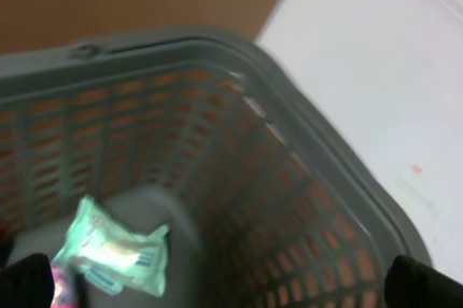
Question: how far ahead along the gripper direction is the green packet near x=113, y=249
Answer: ~233 millimeters

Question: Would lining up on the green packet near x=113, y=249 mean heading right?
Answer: Nope

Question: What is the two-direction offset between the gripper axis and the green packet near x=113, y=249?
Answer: Left by 117 millimeters; down by 201 millimeters

